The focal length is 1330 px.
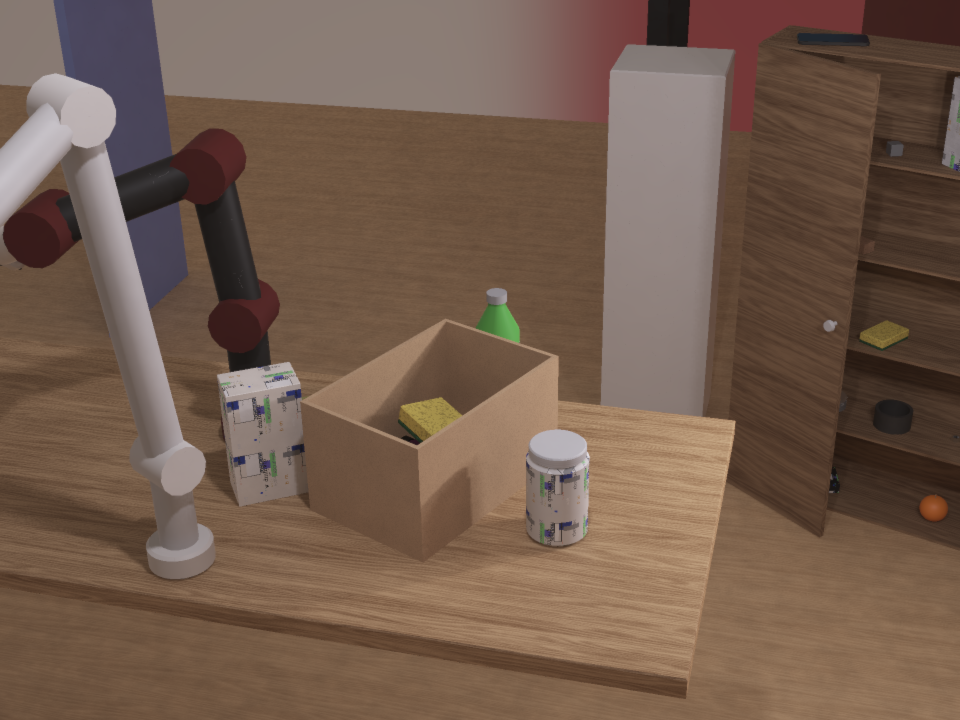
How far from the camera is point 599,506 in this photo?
1.805 metres

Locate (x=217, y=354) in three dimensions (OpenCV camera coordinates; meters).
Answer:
(-0.842, -0.018, 4.268)

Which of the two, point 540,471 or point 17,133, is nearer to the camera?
point 17,133

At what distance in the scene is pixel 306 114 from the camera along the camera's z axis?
648.5 cm

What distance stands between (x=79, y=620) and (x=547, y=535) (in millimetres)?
1761

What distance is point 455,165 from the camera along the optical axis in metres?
5.801

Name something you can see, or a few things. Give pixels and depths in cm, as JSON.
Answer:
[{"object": "box", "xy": [263, 433], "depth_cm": 178.2}]

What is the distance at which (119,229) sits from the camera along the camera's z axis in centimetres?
145.7

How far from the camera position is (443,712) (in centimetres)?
280.7

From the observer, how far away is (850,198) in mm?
2929

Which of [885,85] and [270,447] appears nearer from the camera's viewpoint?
[270,447]

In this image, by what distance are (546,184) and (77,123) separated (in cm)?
429.2

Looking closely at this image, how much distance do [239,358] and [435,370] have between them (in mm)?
282

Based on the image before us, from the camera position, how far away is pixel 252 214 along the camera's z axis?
17.503 ft

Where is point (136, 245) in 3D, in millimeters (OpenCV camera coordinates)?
(-1142, -381, 4425)

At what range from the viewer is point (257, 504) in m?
1.825

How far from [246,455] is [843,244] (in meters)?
1.690

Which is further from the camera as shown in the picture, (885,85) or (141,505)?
(885,85)
